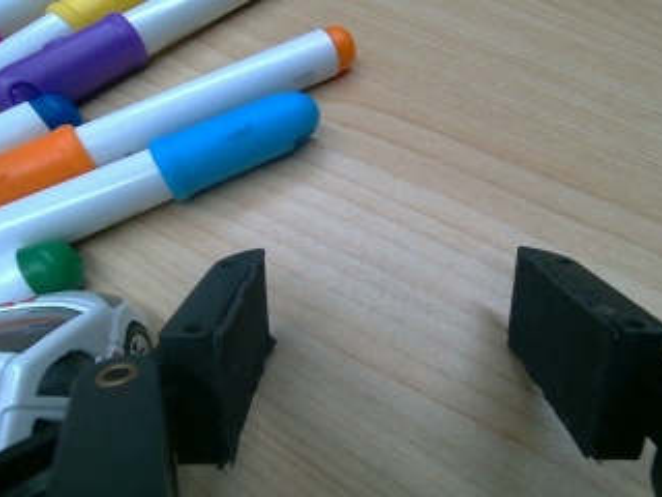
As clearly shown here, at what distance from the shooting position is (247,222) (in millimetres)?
127

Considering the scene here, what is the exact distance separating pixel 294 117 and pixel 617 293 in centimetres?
9.1

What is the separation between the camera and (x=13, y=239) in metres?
0.108

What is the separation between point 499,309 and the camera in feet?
0.365

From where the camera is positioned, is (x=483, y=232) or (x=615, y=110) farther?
(x=615, y=110)

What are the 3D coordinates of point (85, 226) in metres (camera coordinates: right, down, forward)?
(-0.061, -0.005, 0.115)

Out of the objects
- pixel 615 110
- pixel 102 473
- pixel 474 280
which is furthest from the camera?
pixel 615 110

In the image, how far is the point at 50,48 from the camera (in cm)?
14.5

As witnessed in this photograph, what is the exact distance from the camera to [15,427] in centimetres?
6.6

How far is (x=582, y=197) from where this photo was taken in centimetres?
12.7

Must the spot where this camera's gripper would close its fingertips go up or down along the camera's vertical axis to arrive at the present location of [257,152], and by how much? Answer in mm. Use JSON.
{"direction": "up", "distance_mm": 33}

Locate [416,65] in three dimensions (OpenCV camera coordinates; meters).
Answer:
(0.031, -0.066, 0.160)

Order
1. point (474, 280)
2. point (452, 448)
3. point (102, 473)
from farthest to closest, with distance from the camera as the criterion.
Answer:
point (474, 280), point (452, 448), point (102, 473)

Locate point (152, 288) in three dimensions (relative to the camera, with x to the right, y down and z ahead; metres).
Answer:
(-0.046, 0.010, 0.118)

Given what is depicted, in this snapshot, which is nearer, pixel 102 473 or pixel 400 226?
pixel 102 473

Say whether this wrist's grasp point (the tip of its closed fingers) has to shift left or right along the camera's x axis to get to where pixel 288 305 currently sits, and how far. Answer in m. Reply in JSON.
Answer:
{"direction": "left", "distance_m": 0.024}

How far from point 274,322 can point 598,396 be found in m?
0.072

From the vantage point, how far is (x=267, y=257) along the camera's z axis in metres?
0.121

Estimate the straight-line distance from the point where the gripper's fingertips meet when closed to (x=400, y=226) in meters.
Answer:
0.019

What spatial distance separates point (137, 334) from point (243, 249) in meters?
0.039

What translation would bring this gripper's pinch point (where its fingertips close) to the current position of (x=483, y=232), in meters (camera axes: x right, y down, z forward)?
(0.028, -0.011, 0.011)

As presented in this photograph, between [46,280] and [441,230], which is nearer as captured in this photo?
[46,280]

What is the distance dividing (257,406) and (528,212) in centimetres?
8.9

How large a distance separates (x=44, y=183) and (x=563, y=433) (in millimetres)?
138

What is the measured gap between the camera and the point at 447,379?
103mm

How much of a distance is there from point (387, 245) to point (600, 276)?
57 mm

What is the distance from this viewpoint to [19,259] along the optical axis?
10.4cm
